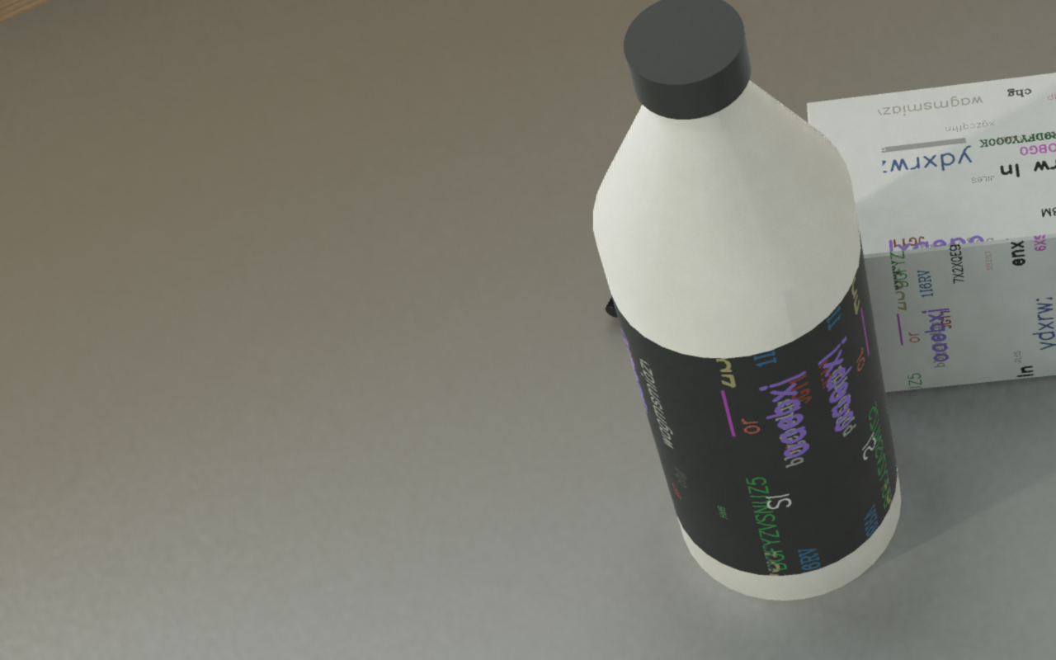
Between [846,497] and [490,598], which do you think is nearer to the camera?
[846,497]

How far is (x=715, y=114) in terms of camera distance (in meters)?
0.61

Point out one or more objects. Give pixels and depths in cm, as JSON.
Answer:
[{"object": "bottle", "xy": [747, 314], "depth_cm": 63.7}]

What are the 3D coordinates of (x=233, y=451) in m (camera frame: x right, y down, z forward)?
(-0.099, 0.041, 0.830)

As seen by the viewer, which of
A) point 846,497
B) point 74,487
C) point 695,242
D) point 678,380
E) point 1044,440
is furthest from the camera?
point 74,487

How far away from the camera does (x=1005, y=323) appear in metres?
0.76

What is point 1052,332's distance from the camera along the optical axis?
2.500 feet

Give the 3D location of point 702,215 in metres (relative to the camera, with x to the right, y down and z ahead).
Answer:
(0.044, -0.029, 0.624)

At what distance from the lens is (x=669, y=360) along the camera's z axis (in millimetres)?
662

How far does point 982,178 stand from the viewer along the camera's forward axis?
2.433 ft

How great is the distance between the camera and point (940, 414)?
781 mm

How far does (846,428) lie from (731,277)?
85 millimetres

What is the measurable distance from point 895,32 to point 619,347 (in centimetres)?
16.1

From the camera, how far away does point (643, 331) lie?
65.9 cm

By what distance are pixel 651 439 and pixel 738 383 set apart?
14.0 centimetres

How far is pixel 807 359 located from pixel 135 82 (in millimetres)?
378

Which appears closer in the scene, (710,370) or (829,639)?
(710,370)

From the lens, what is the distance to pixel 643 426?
0.80 meters
